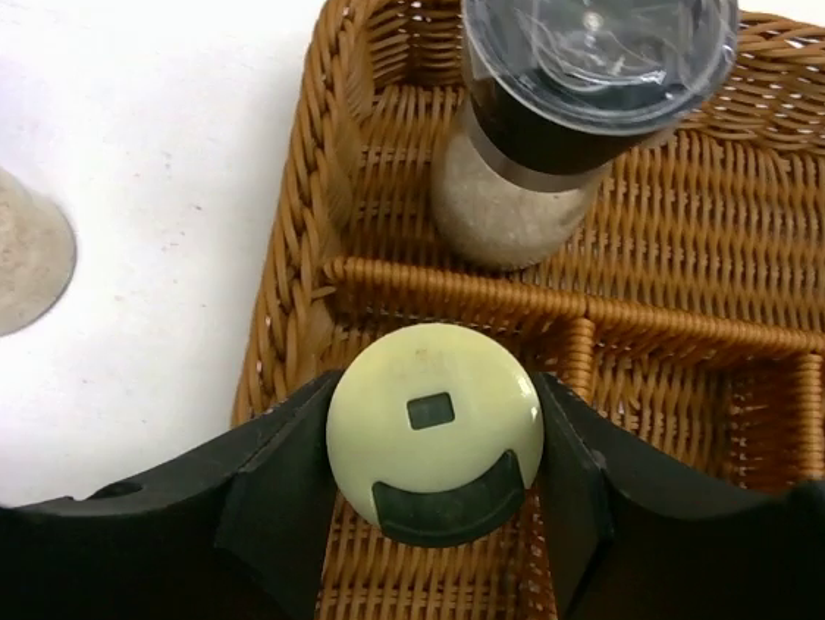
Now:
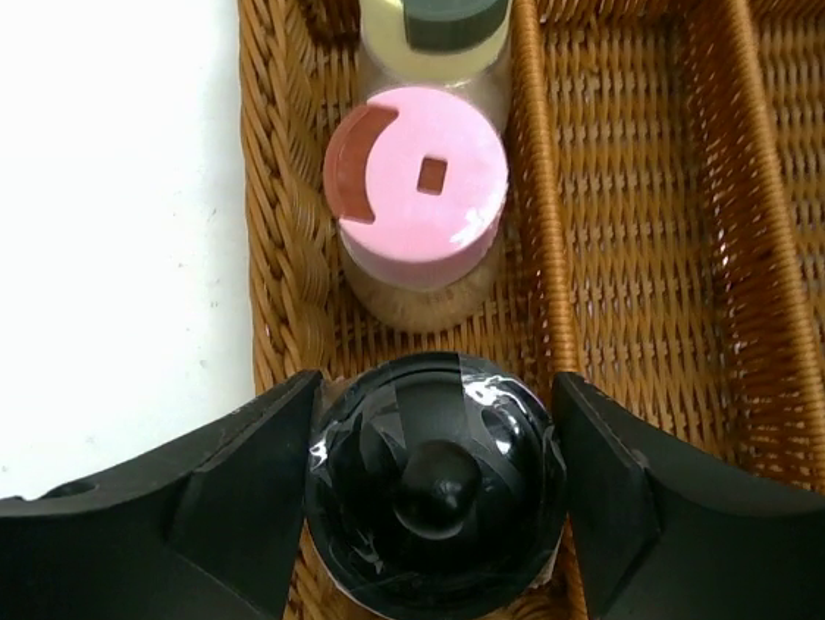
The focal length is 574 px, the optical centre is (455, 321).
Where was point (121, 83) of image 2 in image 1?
[108, 307]
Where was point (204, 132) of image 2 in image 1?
[187, 386]
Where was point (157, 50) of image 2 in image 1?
[159, 278]
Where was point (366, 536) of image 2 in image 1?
moved
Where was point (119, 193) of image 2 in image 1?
[70, 439]
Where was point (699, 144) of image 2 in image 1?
hidden
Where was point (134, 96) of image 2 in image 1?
[119, 326]
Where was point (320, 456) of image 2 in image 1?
moved
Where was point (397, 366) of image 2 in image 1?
moved
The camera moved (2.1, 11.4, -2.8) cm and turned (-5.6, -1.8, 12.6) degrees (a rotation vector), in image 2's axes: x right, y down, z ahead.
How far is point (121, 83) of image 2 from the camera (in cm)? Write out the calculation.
Match in image 1: (108, 307)
Lens distortion: small
Corrected for the turn = (108, 307) rotated by (5.6, 1.8, -12.6) degrees = (131, 325)
Parallax in y = 325 - 83 = 242 px
Pixels from centre = 325 - 321 = 4 px
Depth = (focal length * move down - pixels from centre * move ahead) / parallax = (574 * 11.4 - 4 * (-2.8)) / 242 = (6543.6 - (-11.2)) / 242 = 6554.8 / 242 = 27.1 cm
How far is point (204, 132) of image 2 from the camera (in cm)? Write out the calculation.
Match in image 1: (187, 386)
Lens distortion: small
Corrected for the turn = (187, 386) rotated by (5.6, 1.8, -12.6) degrees = (225, 383)
Parallax in y = 383 - 132 = 251 px
Pixels from centre = 383 - 321 = 62 px
Depth = (focal length * move down - pixels from centre * move ahead) / parallax = (574 * 11.4 - 62 * (-2.8)) / 251 = (6543.6 - (-173.6)) / 251 = 6717.2 / 251 = 26.8 cm
